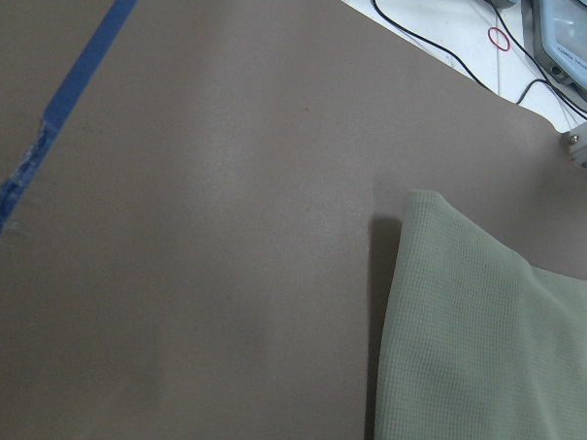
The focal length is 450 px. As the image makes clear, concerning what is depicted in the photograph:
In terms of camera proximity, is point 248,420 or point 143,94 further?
point 143,94

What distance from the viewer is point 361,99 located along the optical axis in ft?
1.03

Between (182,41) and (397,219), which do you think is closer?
(182,41)

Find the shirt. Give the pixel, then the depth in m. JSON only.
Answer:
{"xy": [492, 358], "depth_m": 0.275}

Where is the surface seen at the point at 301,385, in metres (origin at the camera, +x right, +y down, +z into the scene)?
(0.004, 0.080, 0.218)

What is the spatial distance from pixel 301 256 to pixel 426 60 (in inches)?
8.57

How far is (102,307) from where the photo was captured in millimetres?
193

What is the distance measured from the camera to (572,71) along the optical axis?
2.156 ft

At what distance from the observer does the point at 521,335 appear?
0.962 feet

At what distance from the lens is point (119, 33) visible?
248 mm

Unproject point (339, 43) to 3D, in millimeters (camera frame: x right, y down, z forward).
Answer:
(33, -127, 325)

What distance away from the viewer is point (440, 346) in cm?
26.0

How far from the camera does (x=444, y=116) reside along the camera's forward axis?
348 millimetres

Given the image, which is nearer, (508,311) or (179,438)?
(179,438)

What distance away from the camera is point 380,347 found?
245 mm

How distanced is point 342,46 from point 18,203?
23.3 cm

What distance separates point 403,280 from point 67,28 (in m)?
0.23

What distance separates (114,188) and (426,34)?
0.49 m
